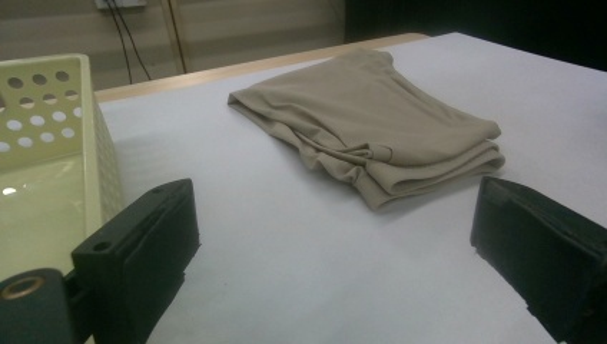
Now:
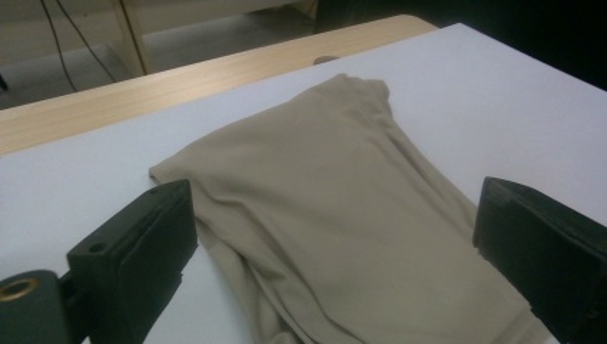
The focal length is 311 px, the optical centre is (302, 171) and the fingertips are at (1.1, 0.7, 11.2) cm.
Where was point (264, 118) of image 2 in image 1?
[303, 69]
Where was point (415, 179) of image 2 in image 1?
[411, 98]
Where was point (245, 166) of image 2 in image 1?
[292, 89]
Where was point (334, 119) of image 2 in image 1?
[352, 71]
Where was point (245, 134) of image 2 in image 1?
[290, 78]
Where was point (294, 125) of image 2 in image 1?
[324, 73]
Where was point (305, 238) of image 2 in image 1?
[333, 119]
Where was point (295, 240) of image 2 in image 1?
[326, 119]
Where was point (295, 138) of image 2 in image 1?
[325, 79]
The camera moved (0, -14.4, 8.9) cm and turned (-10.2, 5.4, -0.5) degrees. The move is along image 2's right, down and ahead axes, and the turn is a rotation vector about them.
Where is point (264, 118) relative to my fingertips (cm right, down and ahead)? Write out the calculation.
In image 1: (303, 69)
Lens distortion: small
Corrected for the turn = (303, 69) rotated by (10.2, -5.4, 0.5) degrees = (274, 2)
Disparity in y = 2 - 118 = -116 px
Pixels from centre = 2 - 171 = -169 px
Depth = (focal length * move down - pixels from centre * move ahead) / disparity = (311 * (-14.4) - (-169) * 8.9) / (-116) = (-4478.4 - (-1504.1)) / (-116) = -2974.3 / (-116) = 25.6 cm
Right of the camera = (x - centre x) * depth / focal length = (264 - 302) * 25.6 / 311 = -3.1 cm
Down from the camera = (y - centre y) * depth / focal length = (118 - 171) * 25.6 / 311 = -4.4 cm
Offset = (right, down, depth) - fingertips = (-3.1, -4.4, 25.6) - (1.1, 0.7, 11.2) = (-4.2, -5.1, 14.4) cm
Would the fingertips close on that exact spot? no
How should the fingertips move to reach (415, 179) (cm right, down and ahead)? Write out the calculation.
In image 1: (411, 98)
Lens distortion: small
Corrected for the turn = (411, 98) rotated by (10.2, -5.4, 0.5) degrees = (385, 40)
Disparity in y = 40 - 179 = -139 px
Pixels from centre = 40 - 171 = -131 px
Depth = (focal length * move down - pixels from centre * move ahead) / disparity = (311 * (-14.4) - (-131) * 8.9) / (-139) = (-4478.4 - (-1165.9)) / (-139) = -3312.5 / (-139) = 23.8 cm
Right of the camera = (x - centre x) * depth / focal length = (415 - 302) * 23.8 / 311 = 8.6 cm
Down from the camera = (y - centre y) * depth / focal length = (179 - 171) * 23.8 / 311 = 0.6 cm
Offset = (right, down, depth) - fingertips = (8.6, 0.6, 23.8) - (1.1, 0.7, 11.2) = (7.5, -0.1, 12.6) cm
Would the fingertips close on that exact spot? no
